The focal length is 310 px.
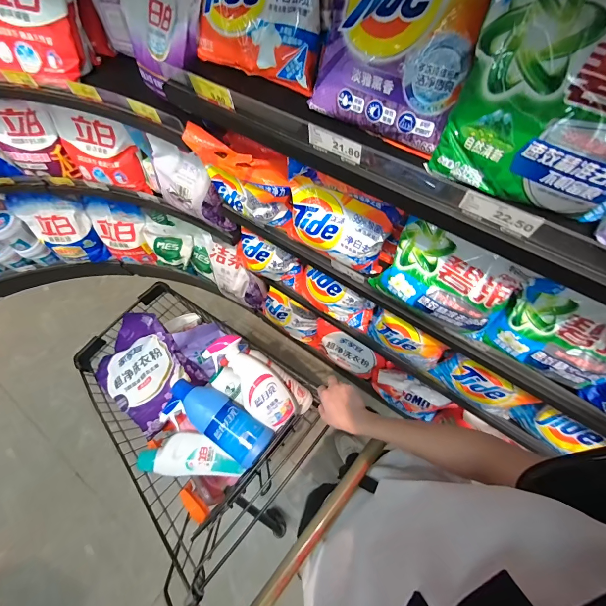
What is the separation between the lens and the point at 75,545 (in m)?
1.29

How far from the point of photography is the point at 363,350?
1134 millimetres

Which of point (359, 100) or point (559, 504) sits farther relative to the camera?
point (359, 100)

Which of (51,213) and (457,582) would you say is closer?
(457,582)

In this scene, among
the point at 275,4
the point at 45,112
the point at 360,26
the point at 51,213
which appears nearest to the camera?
the point at 360,26

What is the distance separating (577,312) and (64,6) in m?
1.25

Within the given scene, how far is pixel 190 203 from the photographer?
0.91 metres

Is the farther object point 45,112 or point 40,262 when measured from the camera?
point 40,262

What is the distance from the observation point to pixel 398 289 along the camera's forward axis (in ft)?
1.96

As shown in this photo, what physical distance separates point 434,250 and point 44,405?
2004 millimetres

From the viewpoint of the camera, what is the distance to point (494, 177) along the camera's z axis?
15.34 inches

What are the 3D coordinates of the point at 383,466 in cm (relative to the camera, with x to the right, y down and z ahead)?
(14.6, 29.7, 55.6)

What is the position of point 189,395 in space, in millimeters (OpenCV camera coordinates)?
(-259, 211, 698)

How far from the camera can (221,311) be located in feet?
5.29

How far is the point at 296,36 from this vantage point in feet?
1.61

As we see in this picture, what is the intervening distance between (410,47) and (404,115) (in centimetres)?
7.2

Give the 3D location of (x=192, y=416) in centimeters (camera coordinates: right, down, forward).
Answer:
(-24.4, 25.1, 67.7)

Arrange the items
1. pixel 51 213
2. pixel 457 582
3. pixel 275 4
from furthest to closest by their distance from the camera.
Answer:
pixel 51 213 → pixel 275 4 → pixel 457 582

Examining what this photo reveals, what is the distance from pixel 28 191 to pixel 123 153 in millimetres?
714

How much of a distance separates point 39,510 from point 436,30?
6.873ft

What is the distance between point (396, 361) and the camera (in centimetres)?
98.9

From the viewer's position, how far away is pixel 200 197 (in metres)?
0.88

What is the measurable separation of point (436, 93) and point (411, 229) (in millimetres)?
214
